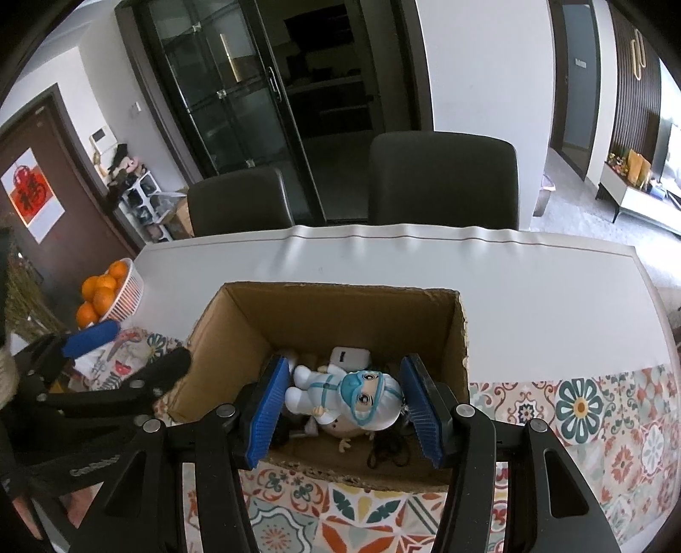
Please tell me the depth of the box at x=336, y=300 as seen from the camera. Use mm. Answer in JSON.
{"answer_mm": 233}
Please report the distance between the lens and the white charger at x=350, y=357. Use mm. Answer in JSON.
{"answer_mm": 288}
In this picture, how far from the camera is the small doll at x=341, y=398 (mm)? Answer in JSON.
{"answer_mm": 99}
What's the spatial distance between the box at x=336, y=300 and the white charger at x=350, y=357 (mm)? Answer in JSON.
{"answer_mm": 88}
From the camera, how far is the surface at x=473, y=169 (mm)? Answer in JSON.
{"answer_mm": 513}
the depth at the surface at x=142, y=179 (mm)? Answer in JSON.
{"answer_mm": 1350}
Which of these two is further from the camera: the surface at x=140, y=373, the surface at x=181, y=323? Answer in JSON.
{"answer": "surface at x=181, y=323"}
